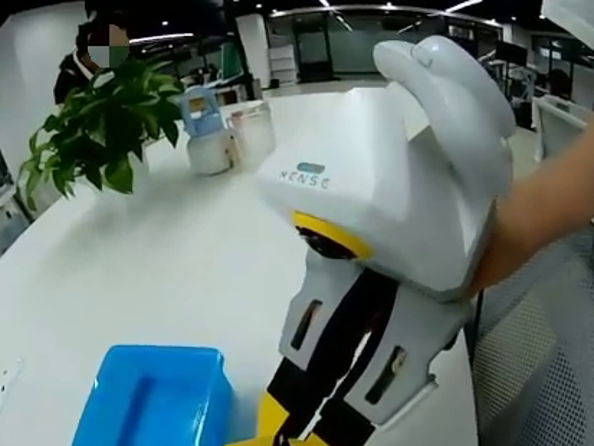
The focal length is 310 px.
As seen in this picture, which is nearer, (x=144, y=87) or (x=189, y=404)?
(x=189, y=404)

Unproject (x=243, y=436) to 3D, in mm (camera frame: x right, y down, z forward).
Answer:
(-43, 170, 197)

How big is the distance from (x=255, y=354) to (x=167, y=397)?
0.097 metres

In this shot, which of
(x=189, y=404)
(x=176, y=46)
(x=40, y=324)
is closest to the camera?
(x=189, y=404)

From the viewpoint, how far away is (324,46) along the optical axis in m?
4.875

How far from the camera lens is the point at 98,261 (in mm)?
452

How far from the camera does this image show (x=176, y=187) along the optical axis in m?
0.641

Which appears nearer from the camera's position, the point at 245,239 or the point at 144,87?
the point at 245,239

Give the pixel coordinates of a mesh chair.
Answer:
(557, 409)

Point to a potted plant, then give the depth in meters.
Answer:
[104, 120], 0.426 meters

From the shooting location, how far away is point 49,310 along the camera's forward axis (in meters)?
0.363

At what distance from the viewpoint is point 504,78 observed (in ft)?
10.642

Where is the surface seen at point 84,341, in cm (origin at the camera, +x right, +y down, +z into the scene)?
(-27.9, 13.9, 30.1)

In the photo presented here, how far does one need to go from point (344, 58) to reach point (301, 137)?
5.820m

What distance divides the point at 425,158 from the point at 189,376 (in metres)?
0.254

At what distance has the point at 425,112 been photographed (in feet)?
0.255

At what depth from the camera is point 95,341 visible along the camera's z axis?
0.981 feet

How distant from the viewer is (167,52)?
448.4 centimetres

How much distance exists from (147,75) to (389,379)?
62.6 cm
